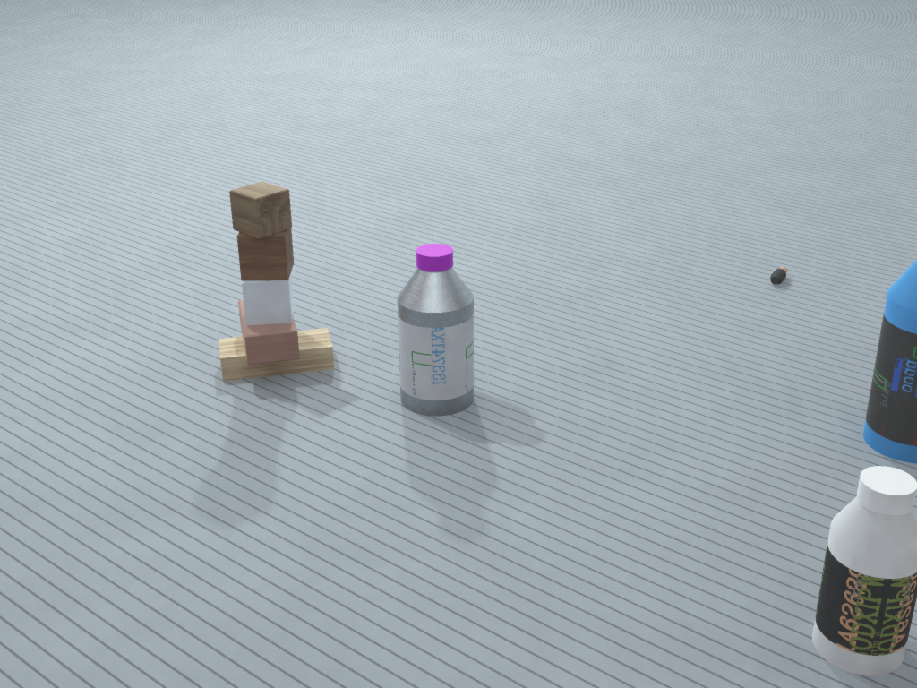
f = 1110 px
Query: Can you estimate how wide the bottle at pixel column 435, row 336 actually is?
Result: 6.1 centimetres
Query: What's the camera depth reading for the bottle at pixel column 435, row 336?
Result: 88.9 centimetres
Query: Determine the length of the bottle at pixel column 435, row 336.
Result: 14.3 centimetres
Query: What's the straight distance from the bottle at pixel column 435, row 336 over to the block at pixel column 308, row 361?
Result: 15.6 centimetres
